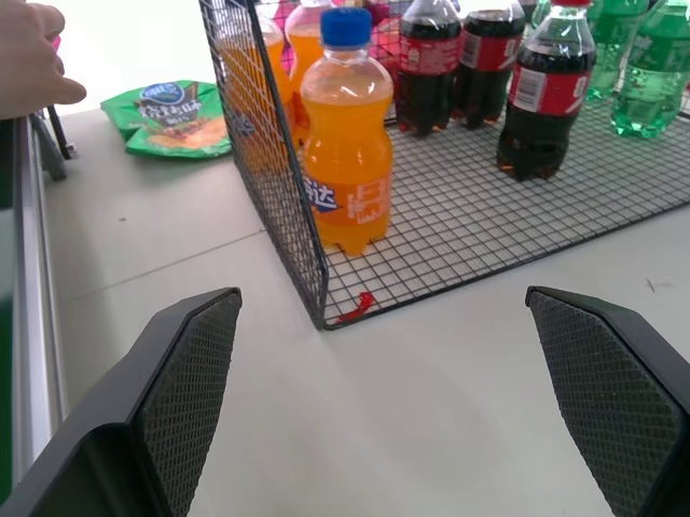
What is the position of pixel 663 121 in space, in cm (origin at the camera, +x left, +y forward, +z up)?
(-32.2, 42.1, 14.5)

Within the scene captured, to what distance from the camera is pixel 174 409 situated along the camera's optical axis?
0.068m

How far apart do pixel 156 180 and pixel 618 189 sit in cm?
42.9

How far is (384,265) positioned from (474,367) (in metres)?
0.101

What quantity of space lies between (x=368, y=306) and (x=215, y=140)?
11.24 inches

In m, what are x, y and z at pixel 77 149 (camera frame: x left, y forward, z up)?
(0.300, 0.471, 0.129)

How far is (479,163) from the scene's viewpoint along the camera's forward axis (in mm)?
413

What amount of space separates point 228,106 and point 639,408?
1.204ft

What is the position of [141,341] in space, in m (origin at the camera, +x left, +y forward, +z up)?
(0.035, 0.074, -0.014)

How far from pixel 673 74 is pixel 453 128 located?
205mm

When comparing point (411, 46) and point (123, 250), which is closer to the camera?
point (123, 250)

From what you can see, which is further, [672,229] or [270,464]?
[672,229]

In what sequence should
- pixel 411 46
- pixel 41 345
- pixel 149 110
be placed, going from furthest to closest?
pixel 149 110, pixel 411 46, pixel 41 345

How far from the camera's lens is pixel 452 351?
0.799ft

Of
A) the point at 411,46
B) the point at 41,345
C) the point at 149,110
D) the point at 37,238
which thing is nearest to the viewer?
the point at 41,345

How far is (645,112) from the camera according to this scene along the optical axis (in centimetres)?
41.9

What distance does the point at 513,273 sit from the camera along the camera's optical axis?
293 mm

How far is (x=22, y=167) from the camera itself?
0.979 feet

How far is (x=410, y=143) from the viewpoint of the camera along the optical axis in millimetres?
444

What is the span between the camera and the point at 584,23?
31.4 centimetres

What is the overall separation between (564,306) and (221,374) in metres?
0.073

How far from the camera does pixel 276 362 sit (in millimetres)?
243

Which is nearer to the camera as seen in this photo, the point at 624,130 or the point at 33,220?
the point at 33,220
